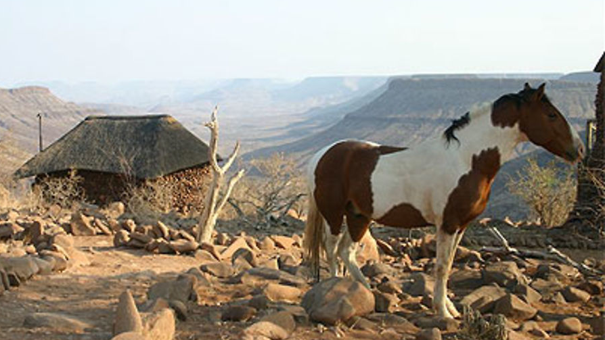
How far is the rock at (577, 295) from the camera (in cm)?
606.6
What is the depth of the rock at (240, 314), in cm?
516.0
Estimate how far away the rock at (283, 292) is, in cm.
594.9
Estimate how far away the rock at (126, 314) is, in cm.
424.2
